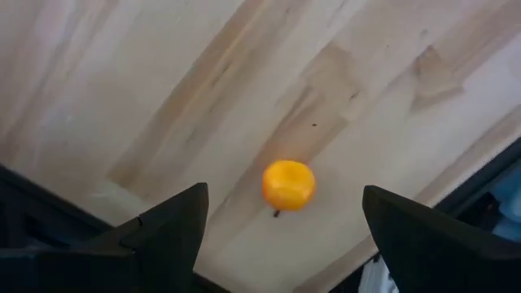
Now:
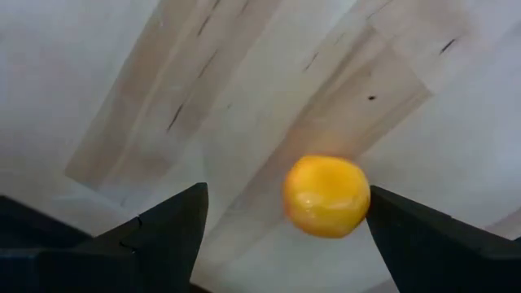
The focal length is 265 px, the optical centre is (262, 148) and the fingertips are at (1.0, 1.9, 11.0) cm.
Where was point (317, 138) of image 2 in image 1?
[283, 150]
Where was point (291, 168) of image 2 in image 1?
[267, 168]
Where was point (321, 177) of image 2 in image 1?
[285, 172]
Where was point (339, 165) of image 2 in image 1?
[298, 165]
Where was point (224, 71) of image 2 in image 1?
[225, 109]
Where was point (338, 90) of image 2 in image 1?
[293, 121]
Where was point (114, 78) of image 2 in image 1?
[155, 111]
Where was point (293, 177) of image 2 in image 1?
[268, 173]
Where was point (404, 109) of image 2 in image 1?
[335, 132]
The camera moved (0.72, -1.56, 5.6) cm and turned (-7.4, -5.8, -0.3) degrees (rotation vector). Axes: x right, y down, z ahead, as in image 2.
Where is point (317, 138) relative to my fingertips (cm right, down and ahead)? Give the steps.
Match in image 1: (283, 150)
Lens distortion: small, but the point shifts too little to triangulate reliably
Estimated depth ≈ 10.4 cm
Right of the camera = (x - centre x) × depth / focal length = (317 - 262) × 10.4 / 265 = 2.2 cm
Down from the camera = (y - centre y) × depth / focal length = (138 - 148) × 10.4 / 265 = -0.4 cm
From the fingertips = (right, down, depth) - fingertips = (2.2, -0.4, 10.4) - (1.0, 1.9, 11.0) = (1.2, -2.3, -0.6) cm
Between the fingers? no
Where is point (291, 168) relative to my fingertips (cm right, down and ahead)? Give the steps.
Match in image 1: (267, 168)
Lens distortion: small
Corrected for the turn = (267, 168) rotated by (7.4, 5.8, 0.3) degrees = (294, 134)
Shift in y = 134 - 168 = -34 px
Pixels from centre = 134 - 148 = -14 px
Depth = (focal length × move down - pixels from centre × move ahead) / shift = (265 × (-1.56) - (-14) × 5.6) / (-34) = (-413.4 - (-78.4)) / (-34) = -335 / (-34) = 9.9 cm
Right of the camera = (x - centre x) × depth / focal length = (291 - 262) × 9.9 / 265 = 1.1 cm
Down from the camera = (y - centre y) × depth / focal length = (168 - 148) × 9.9 / 265 = 0.7 cm
From the fingertips = (right, down, depth) - fingertips = (1.1, 0.7, 9.9) - (1.0, 1.9, 11.0) = (0.1, -1.2, -1.1) cm
Between the fingers? maybe
